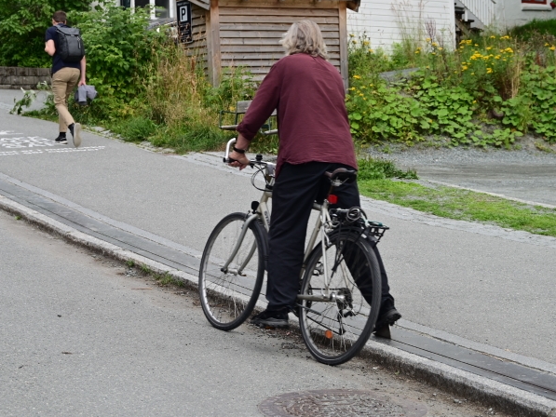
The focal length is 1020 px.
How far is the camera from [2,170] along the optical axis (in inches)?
503

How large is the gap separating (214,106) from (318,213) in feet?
31.8

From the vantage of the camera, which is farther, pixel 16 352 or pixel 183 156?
pixel 183 156

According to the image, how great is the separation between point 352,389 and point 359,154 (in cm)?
934

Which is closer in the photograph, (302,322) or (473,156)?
(302,322)

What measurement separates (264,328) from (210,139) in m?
8.34

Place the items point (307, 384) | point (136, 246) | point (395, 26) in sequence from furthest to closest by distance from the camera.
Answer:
1. point (395, 26)
2. point (136, 246)
3. point (307, 384)

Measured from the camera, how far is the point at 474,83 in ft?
55.1

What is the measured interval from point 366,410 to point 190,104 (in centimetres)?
1099

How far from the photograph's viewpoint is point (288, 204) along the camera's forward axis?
20.1 ft

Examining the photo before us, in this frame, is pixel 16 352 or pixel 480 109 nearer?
pixel 16 352

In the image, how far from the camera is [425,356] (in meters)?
5.78

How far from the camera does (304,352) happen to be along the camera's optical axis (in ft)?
20.4

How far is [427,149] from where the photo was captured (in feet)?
51.4

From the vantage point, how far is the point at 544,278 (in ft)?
24.7

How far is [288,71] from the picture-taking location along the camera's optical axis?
611cm

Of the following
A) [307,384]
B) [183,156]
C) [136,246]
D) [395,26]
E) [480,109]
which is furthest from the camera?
[395,26]

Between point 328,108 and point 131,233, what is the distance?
389 cm

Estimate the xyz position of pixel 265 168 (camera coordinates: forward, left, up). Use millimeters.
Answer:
(6544, 78, 261)

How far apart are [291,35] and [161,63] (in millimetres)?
10650

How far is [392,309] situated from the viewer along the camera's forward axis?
237 inches

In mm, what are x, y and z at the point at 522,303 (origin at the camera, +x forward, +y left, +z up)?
(6861, -1653, -647)

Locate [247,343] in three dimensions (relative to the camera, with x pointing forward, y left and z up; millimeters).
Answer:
(6421, 194, -850)
